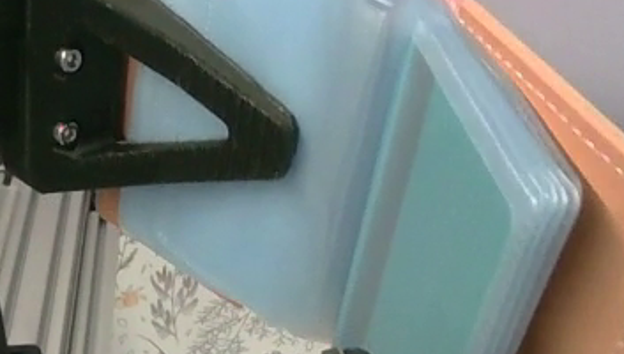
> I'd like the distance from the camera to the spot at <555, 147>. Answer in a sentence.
The spot at <555, 147> has a depth from the camera of 11.7 cm.
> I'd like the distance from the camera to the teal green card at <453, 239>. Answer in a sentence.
The teal green card at <453, 239> has a depth from the camera of 12.8 cm.
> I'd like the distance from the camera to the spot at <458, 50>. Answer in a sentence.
The spot at <458, 50> has a depth from the camera of 13.3 cm.
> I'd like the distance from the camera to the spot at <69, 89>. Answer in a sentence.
The spot at <69, 89> has a depth from the camera of 19.2 cm.
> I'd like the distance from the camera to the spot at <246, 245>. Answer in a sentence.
The spot at <246, 245> has a depth from the camera of 19.5 cm.
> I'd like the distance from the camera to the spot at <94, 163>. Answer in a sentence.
The spot at <94, 163> has a depth from the camera of 19.5 cm.
